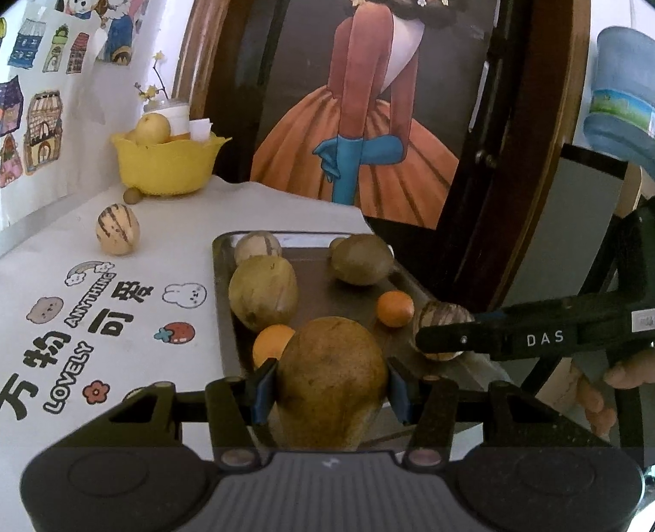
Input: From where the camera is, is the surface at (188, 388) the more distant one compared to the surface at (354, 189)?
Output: No
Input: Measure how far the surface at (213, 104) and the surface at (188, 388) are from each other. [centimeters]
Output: 78.1
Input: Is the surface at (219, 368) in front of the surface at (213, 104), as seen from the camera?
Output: Yes
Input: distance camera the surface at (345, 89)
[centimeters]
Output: 76.4
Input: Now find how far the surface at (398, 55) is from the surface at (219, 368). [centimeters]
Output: 88.7
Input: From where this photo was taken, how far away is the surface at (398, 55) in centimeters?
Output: 72.7
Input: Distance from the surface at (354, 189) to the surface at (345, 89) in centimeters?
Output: 29.0
